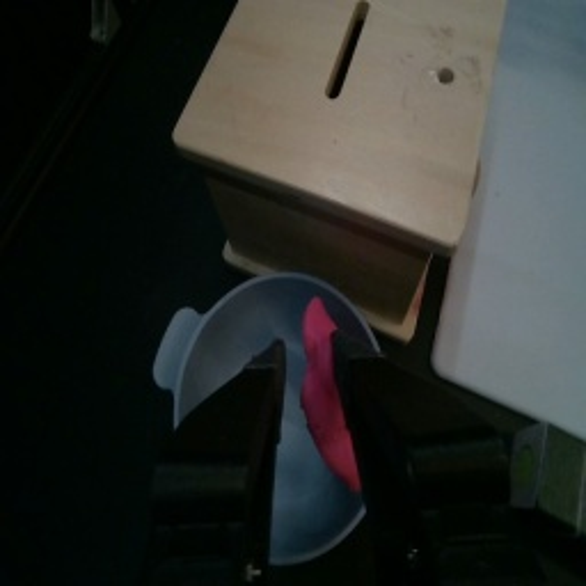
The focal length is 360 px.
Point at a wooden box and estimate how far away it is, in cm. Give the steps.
Location: (335, 140)
Endpoints: (178, 123), (474, 174)
Apparent span = sqrt((474 - 178)^2 + (174 - 123)^2) = 300 px
Real span: about 15.5 cm
Distance = focal length * real span / apparent span = 360 * 15.5 / 300 = 18.6 cm
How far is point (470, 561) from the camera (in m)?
0.06
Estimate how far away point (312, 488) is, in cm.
22.4
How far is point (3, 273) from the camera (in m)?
0.29
